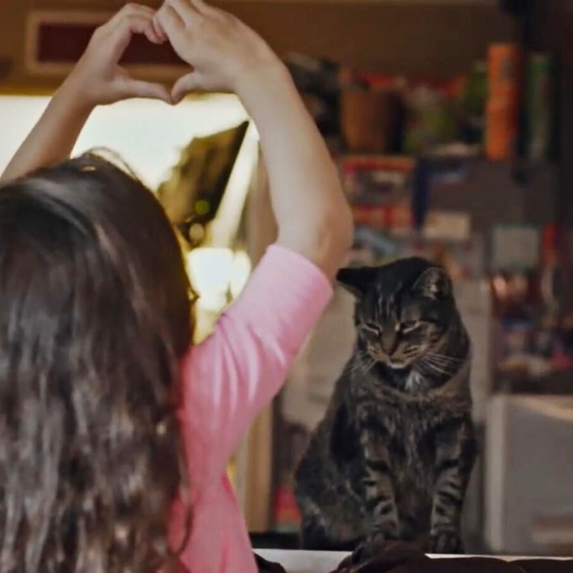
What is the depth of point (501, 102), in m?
3.531
